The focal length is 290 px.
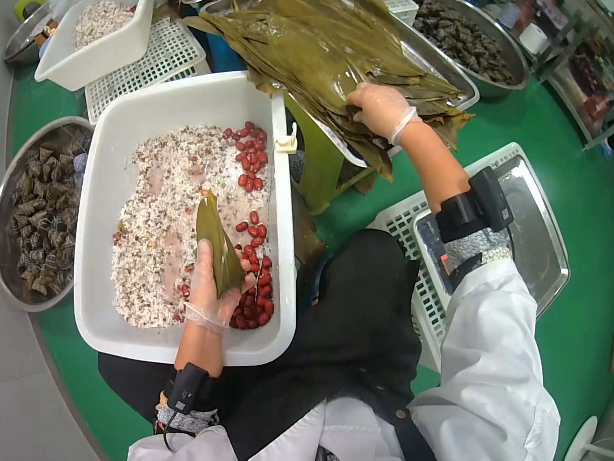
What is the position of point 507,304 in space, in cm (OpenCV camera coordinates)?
(20.5, 6.9, 22.6)

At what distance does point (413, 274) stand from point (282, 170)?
309 mm

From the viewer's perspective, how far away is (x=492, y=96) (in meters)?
1.183

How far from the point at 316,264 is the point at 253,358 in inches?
20.06

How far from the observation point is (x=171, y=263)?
1.840 ft

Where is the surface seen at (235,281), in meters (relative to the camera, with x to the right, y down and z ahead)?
(-0.099, 0.072, 0.388)

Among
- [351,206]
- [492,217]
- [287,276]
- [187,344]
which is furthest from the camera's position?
[351,206]

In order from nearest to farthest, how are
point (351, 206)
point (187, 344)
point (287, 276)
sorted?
point (187, 344) → point (287, 276) → point (351, 206)

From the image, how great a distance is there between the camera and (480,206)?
0.289 meters

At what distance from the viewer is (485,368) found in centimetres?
19.2

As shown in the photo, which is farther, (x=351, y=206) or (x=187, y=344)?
(x=351, y=206)

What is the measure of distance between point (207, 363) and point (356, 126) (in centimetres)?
43.7

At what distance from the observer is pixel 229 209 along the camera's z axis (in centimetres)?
59.1

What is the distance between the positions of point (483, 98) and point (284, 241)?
1.486 m

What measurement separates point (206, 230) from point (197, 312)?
111mm

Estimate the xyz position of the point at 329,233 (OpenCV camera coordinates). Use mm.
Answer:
(73, 10, 929)

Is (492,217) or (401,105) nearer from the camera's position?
(492,217)

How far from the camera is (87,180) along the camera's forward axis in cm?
43.1

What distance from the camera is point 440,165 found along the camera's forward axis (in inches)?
12.64

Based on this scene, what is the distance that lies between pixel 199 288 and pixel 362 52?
50.2 centimetres

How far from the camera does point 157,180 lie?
1.986 feet

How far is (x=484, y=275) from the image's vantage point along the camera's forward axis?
272 mm
